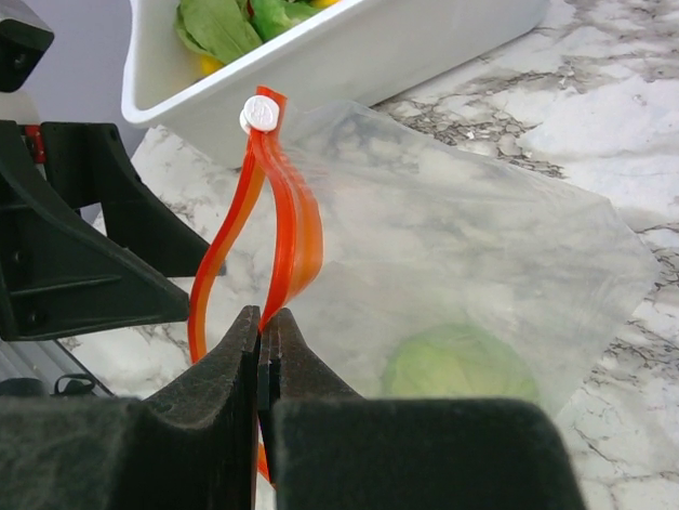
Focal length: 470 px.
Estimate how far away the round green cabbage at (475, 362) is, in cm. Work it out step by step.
Actual span: about 10.0 cm
Endpoints: (390, 359), (524, 364)
Span in pixels = sqrt((524 - 390)^2 + (364 - 359)^2) = 134 px
Distance from the camera = focal length * actual span / span in pixels = 470 * 10.0 / 134 = 35.1 cm
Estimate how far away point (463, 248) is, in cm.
39.6
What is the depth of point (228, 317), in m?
0.49
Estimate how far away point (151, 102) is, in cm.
49.3
